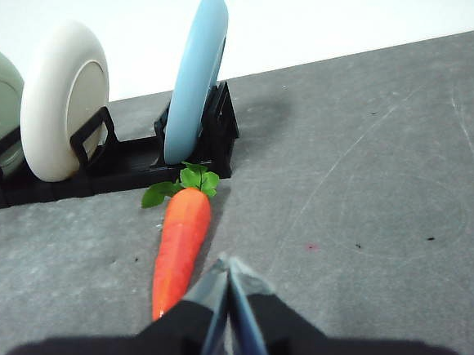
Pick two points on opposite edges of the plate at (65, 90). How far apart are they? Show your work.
Real size ≈ 17.0 cm
Edge pixels: (31, 170), (91, 32)
Size in pixels = √((91 - 31)² + (170 - 32)²) = 150 px
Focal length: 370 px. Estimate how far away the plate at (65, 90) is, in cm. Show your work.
Depth = focal length · real size / size in pixels = 370 · 17.0 / 150 = 41.9 cm
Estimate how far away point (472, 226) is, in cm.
27.7
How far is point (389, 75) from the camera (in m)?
0.564
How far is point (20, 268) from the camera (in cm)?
36.1
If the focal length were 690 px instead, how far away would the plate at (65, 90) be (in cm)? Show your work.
Depth = focal length · real size / size in pixels = 690 · 17.0 / 150 = 78.2 cm
